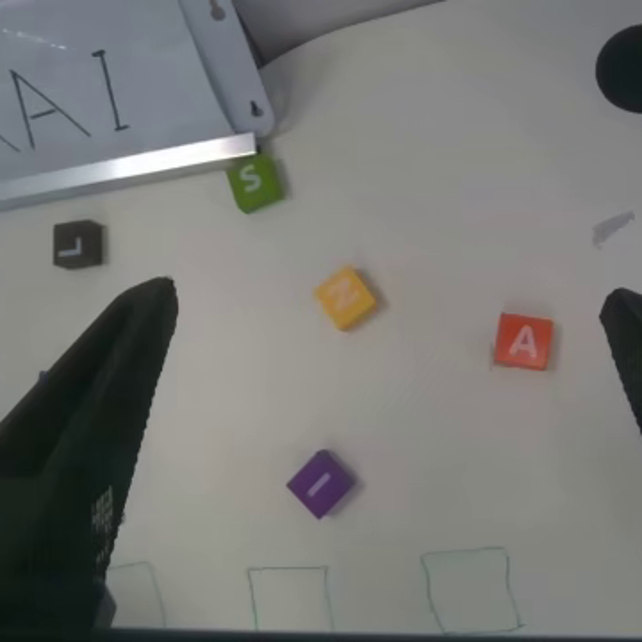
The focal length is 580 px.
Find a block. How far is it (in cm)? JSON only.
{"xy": [523, 343], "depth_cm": 33.7}
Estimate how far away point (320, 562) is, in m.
0.36
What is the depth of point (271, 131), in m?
0.40
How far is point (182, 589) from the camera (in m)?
0.37
